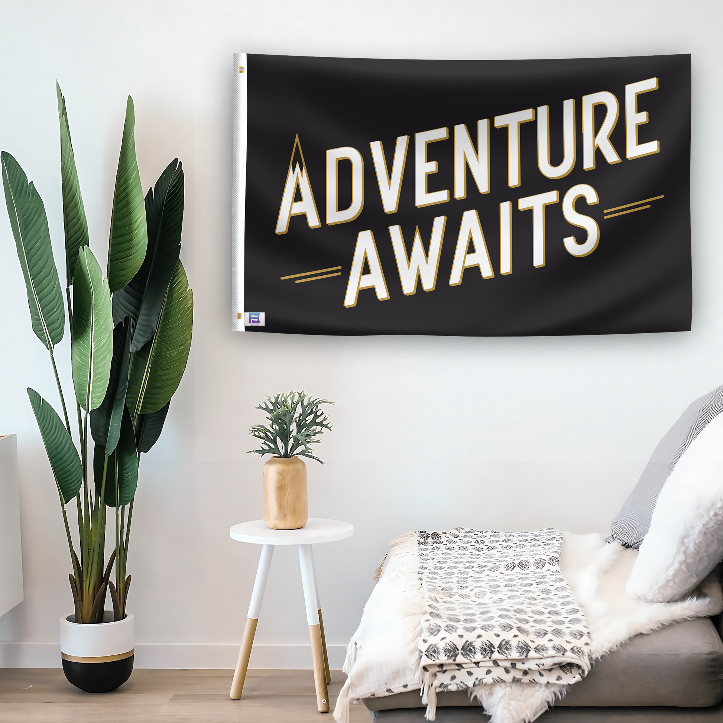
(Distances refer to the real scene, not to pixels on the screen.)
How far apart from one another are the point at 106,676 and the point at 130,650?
0.09m

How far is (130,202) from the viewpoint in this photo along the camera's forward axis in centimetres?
204

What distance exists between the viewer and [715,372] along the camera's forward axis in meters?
2.26

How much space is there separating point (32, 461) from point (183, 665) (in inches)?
33.0

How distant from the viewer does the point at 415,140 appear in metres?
2.27

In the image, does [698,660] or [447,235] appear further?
[447,235]

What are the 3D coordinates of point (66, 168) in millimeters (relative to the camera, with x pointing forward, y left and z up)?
(2053, 867, 568)

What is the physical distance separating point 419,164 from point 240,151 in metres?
0.58

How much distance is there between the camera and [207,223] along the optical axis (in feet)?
7.61

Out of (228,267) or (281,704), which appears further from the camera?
(228,267)

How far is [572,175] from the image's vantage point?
225cm

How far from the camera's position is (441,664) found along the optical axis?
4.13 ft

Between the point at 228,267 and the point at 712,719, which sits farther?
the point at 228,267

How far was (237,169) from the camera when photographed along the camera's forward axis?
2270mm

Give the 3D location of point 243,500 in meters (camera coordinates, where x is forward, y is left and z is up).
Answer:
(2.31, 0.39, -0.46)

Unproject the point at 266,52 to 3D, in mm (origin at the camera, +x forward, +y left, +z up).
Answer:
(2307, 314, 1020)

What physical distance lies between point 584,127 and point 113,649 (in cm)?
215

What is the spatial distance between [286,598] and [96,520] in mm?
657

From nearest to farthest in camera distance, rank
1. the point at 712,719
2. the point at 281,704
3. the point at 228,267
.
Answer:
the point at 712,719
the point at 281,704
the point at 228,267

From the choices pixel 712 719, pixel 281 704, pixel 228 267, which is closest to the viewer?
pixel 712 719

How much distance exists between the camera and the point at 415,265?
2.27 meters

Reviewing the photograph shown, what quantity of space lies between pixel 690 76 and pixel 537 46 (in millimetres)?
488

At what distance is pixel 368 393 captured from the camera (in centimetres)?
231
